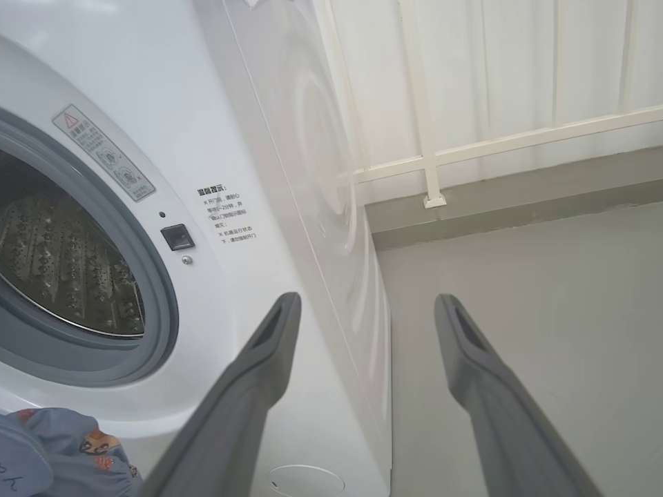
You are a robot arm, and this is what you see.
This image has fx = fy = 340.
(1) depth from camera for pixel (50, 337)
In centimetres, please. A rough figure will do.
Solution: 44 cm.
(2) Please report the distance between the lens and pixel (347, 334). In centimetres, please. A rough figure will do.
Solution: 37 cm.
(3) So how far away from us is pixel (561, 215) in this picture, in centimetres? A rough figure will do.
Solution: 96 cm.
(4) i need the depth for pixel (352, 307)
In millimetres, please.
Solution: 421 mm.
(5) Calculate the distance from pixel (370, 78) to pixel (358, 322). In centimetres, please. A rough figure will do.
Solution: 76 cm.
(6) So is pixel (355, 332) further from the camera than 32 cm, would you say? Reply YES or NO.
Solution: YES.
